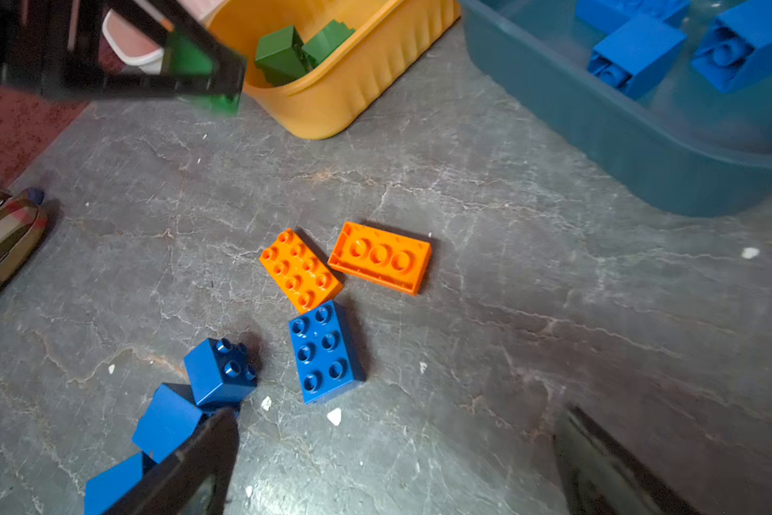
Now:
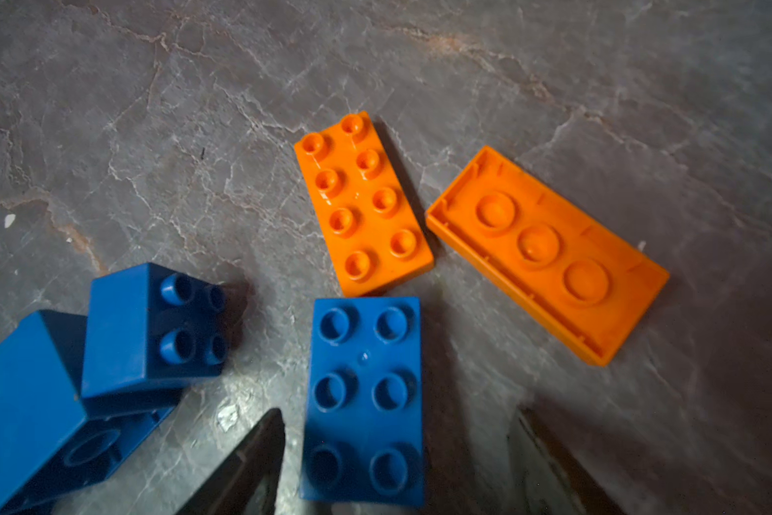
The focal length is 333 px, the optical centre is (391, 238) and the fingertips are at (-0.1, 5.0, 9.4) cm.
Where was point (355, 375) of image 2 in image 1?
[313, 343]
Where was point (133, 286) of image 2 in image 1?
[204, 351]
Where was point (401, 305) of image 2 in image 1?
[325, 306]
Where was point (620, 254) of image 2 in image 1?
[412, 243]
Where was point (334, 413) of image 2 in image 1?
[308, 361]
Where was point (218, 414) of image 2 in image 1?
[261, 405]
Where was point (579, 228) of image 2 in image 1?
[394, 240]
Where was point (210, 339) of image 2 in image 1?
[246, 365]
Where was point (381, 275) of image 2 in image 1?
[317, 299]
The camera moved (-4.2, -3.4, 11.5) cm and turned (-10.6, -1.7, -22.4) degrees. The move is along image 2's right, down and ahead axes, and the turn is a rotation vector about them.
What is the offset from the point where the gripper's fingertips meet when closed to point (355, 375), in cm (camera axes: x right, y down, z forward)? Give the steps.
Match in image 1: (313, 343)
Lens distortion: small
With the camera's turn undone = (313, 343) rotated by (10.6, 1.7, 22.4) degrees = (304, 245)
Parallax in y = 245 - 375 = -130 px
Pixels from centre = 245 - 238 = 7 px
Depth = (focal length * move down - pixels from centre * move ahead) / parallax = (333 * (-3.4) - 7 * 11.5) / (-130) = (-1132.2 - 80.5) / (-130) = -1212.7 / (-130) = 9.3 cm
Right of the camera ~ -1.0 cm
Down from the camera ~ 3.6 cm
From the fingertips = (right, down, depth) - fingertips = (-1.0, 3.6, 9.3) - (-0.1, 5.0, 9.4) = (-0.9, -1.4, -0.1) cm
Between the fingers? maybe
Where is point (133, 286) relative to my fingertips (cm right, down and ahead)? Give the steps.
Match in image 1: (204, 351)
Lens distortion: small, but non-square pixels can throw off triangulation
Estimated depth ~ 9.7 cm
Right of the camera = (x - centre x) * depth / focal length = (133 - 391) * 9.7 / 333 = -7.5 cm
Down from the camera = (y - centre y) * depth / focal length = (286 - 238) * 9.7 / 333 = 1.4 cm
From the fingertips = (right, down, depth) - fingertips = (-7.5, 1.4, 9.7) - (-0.1, 5.0, 9.4) = (-7.4, -3.6, 0.3) cm
Between the fingers? no
